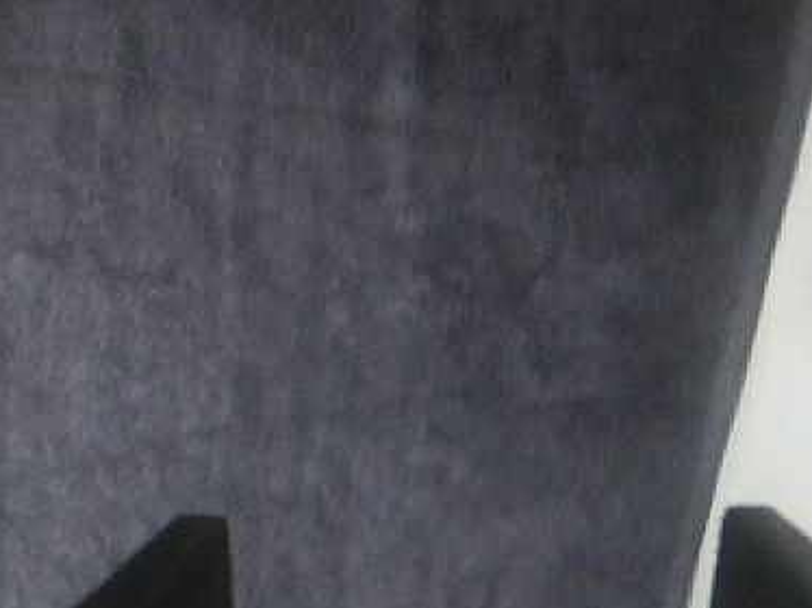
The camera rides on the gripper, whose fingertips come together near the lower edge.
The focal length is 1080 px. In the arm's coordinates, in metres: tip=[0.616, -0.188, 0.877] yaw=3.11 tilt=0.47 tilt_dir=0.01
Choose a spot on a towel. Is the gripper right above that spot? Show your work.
Towel: at (315, 216)
Where the gripper would land: (738, 246)
Offset right in the image ≈ -0.104 m
Offset up in the image ≈ -0.007 m, ignoring height (the point only appears above the landing spot because of the viewpoint)
Image right, in the arm's axes = (cos(yaw), sin(yaw)) = (cos(3.11), sin(3.11)) = (-1.000, 0.032)
Image up, in the arm's axes = (-sin(yaw), cos(yaw)) = (-0.032, -1.000)
Move = offset right × image right + offset up × image up = -0.104 × (-1.000, 0.032) + (-0.007) × (-0.032, -1.000) = (0.104, 0.004) m
New position = tip + move = (0.616, -0.188) + (0.104, 0.004) = (0.720, -0.184) m
Length of the move = √(0.104² + 0.004²) = 0.104 m
Lined up (within 0.02 m)? 0.104 ≥ 0.02, so no
